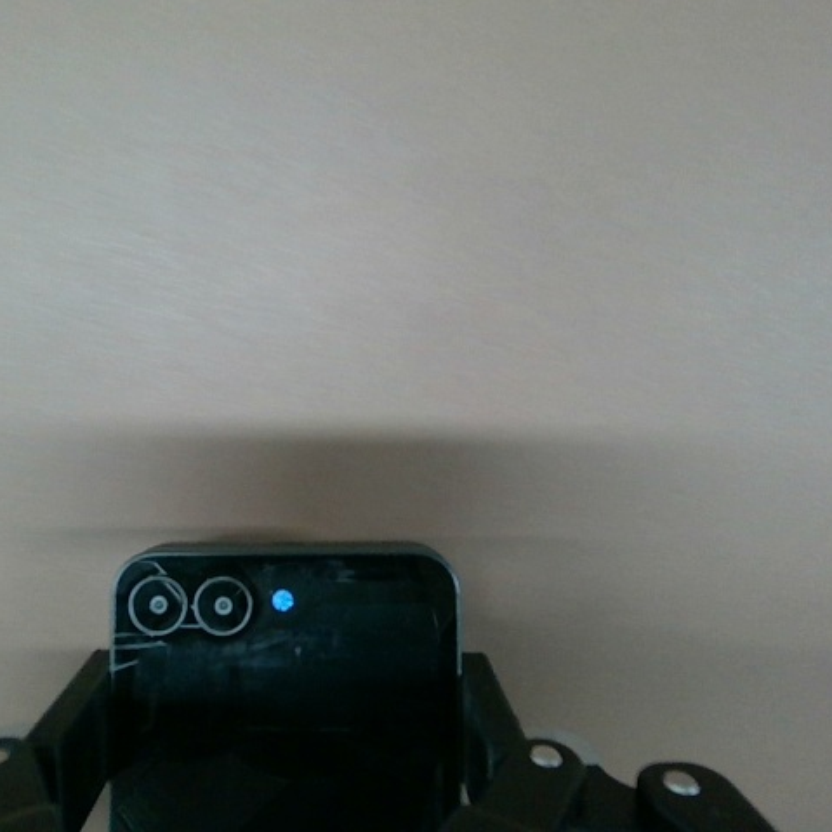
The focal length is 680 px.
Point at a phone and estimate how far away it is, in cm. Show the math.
Pixel: (285, 676)
Edge pixels: (112, 686), (459, 686)
Apparent size = 459 - 112 = 347 px
True size ≈ 6.9 cm
Distance from the camera = focal length · true size / apparent size = 680 · 6.9 / 347 = 13.5 cm
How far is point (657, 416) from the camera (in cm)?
18.4
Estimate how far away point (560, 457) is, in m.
0.184
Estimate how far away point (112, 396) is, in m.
0.177
